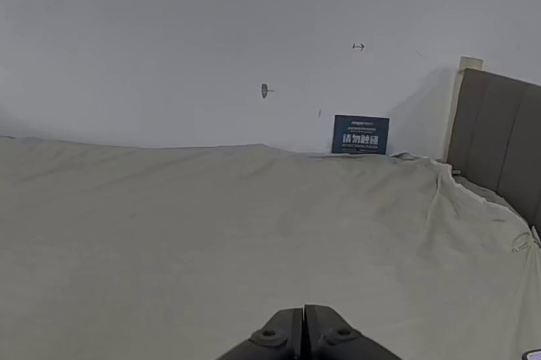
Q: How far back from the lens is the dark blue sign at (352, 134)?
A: Somewhere near 117.9 centimeters.
